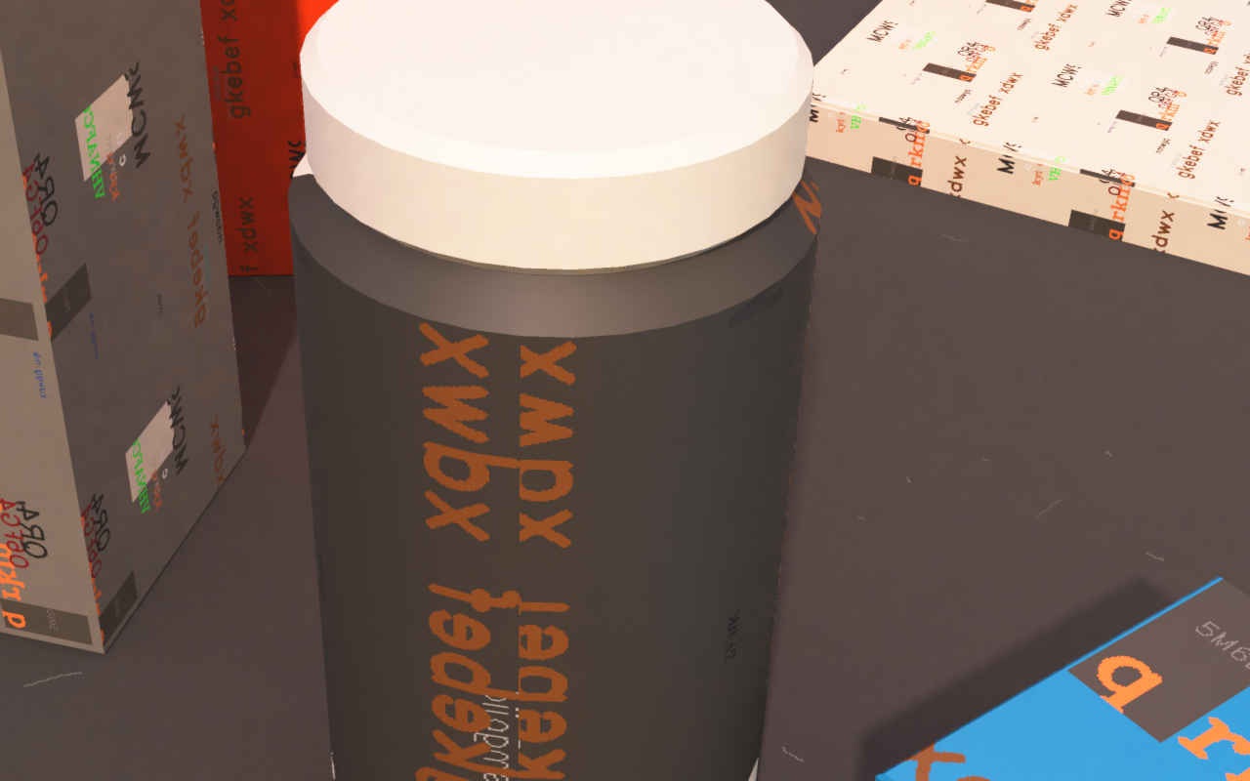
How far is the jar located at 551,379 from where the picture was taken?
0.203 meters
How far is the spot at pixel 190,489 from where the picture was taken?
0.343 meters
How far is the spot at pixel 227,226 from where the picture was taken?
0.411 meters
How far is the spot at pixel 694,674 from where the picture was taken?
0.237 meters
